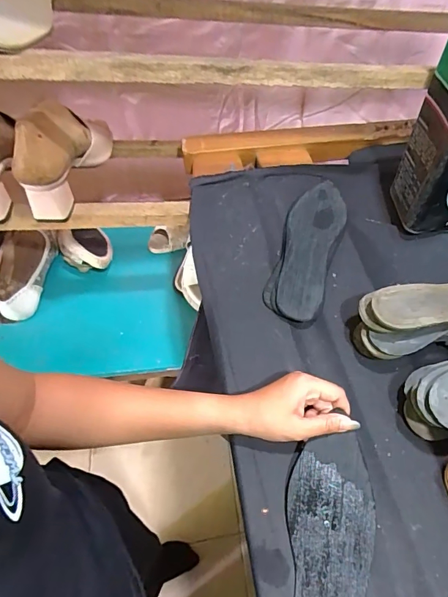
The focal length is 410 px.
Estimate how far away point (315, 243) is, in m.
0.545
